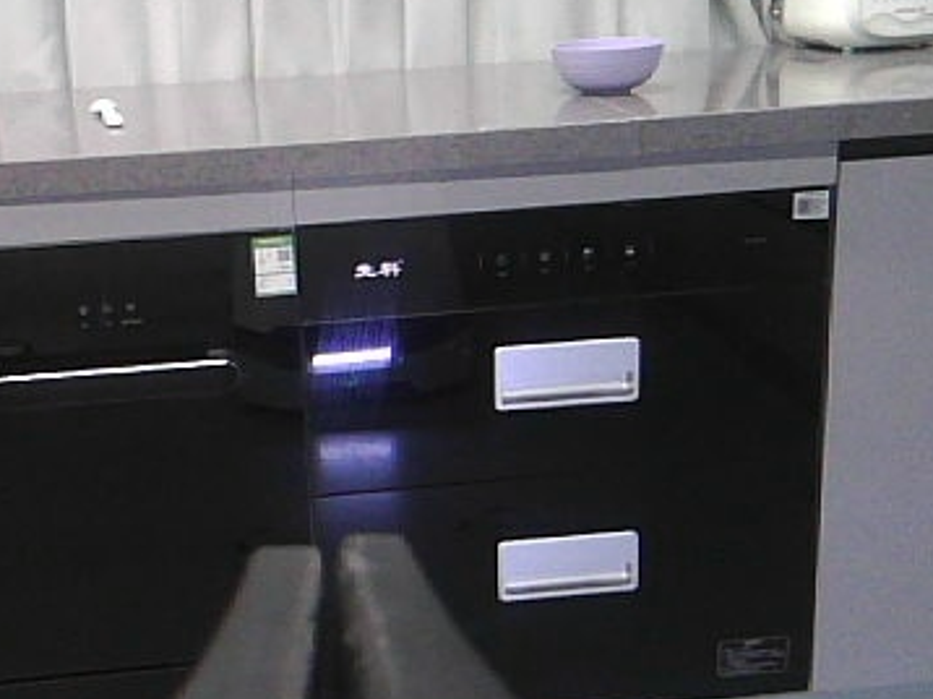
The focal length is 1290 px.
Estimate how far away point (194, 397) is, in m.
1.41
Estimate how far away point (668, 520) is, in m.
1.50
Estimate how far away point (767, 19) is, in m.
1.99
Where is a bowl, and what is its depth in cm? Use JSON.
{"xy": [600, 63], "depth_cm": 150.3}
